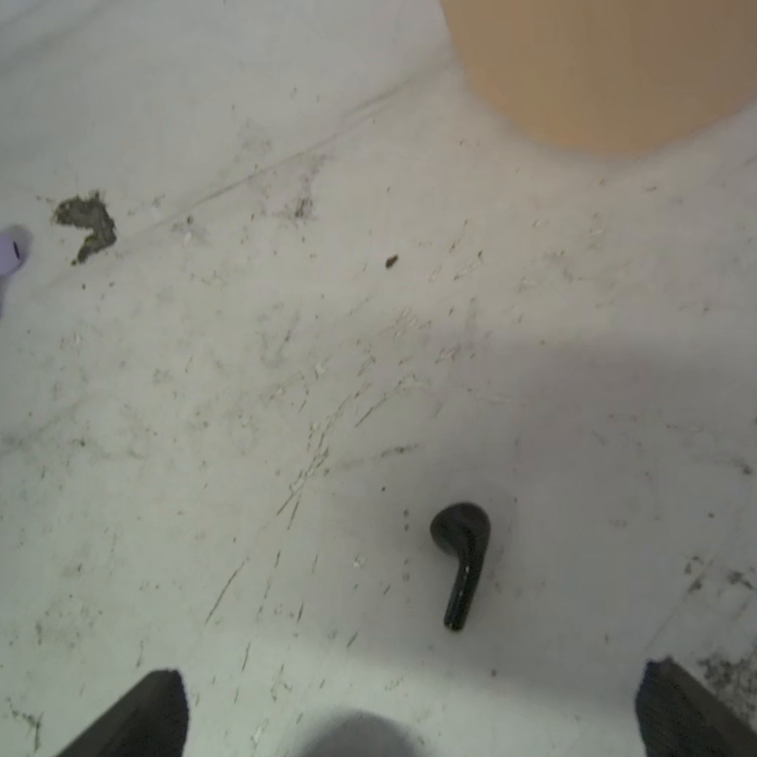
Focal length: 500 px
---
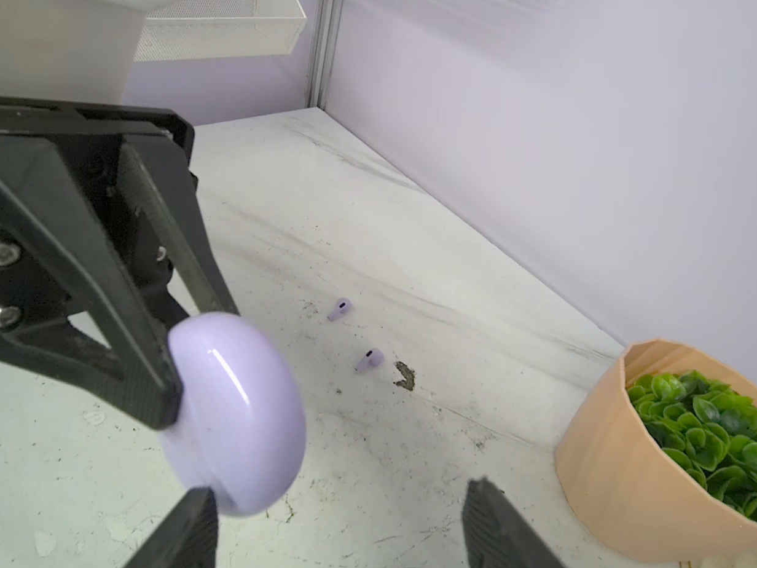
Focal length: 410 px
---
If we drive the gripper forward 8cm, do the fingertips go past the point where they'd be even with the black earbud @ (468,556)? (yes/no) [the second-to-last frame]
yes
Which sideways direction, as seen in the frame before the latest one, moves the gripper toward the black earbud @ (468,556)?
right
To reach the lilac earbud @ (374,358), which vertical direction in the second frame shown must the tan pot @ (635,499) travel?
up
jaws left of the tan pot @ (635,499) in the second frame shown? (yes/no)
yes
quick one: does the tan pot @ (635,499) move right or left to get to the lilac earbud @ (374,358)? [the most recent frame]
left
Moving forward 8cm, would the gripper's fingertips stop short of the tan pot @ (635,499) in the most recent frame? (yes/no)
yes
